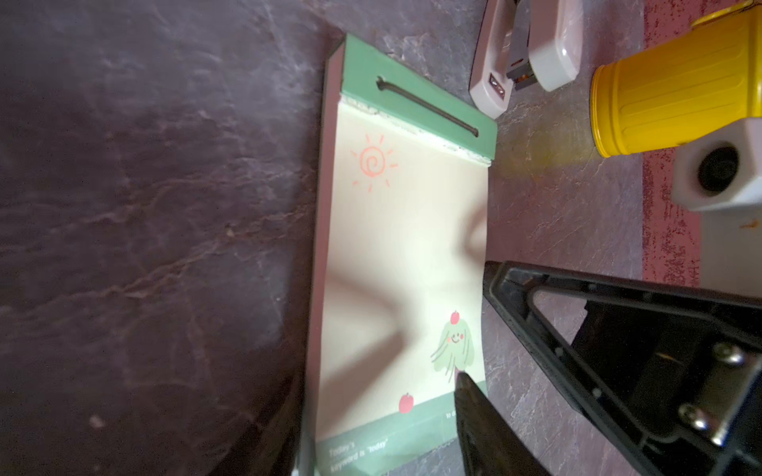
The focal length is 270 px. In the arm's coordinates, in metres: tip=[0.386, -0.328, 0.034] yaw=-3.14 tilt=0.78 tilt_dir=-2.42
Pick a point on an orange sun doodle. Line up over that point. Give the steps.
Orange sun doodle: at (374, 157)
Going straight down, the gripper lands at: (374, 384)
Gap right in the picture ≈ 0.000 m
Gap up in the picture ≈ 0.078 m
Picture right, in the arm's axes = (cos(yaw), sin(yaw)) = (cos(-3.14), sin(-3.14)) = (-1.000, -0.002)
Picture up, in the arm's axes = (-sin(yaw), cos(yaw)) = (0.002, -1.000)
Move = gap right · picture right + gap up · picture up = 0.000 · (-1.000, -0.002) + 0.078 · (0.002, -1.000) = (0.000, -0.078) m
Goal = tip + move = (0.386, -0.328) + (0.000, -0.078) = (0.386, -0.406) m
Length of the move = √(0.000² + (-0.078)²) = 0.078 m
Lined up before the move (within 0.02 m)? 0.078 ≥ 0.02, so no
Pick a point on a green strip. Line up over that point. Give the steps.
Green strip: at (366, 63)
Going straight down, the gripper lands at: (374, 384)
Gap right in the picture ≈ -0.005 m
Gap up in the picture ≈ 0.107 m
Picture right, in the arm's axes = (cos(yaw), sin(yaw)) = (cos(-3.14), sin(-3.14)) = (-1.000, -0.002)
Picture up, in the arm's axes = (-sin(yaw), cos(yaw)) = (0.002, -1.000)
Move = gap right · picture right + gap up · picture up = -0.005 · (-1.000, -0.002) + 0.107 · (0.002, -1.000) = (0.005, -0.107) m
Goal = tip + move = (0.386, -0.328) + (0.005, -0.107) = (0.391, -0.435) m
Length of the move = √(0.005² + (-0.107)²) = 0.107 m
Lined up before the move (within 0.02 m)? 0.107 ≥ 0.02, so no
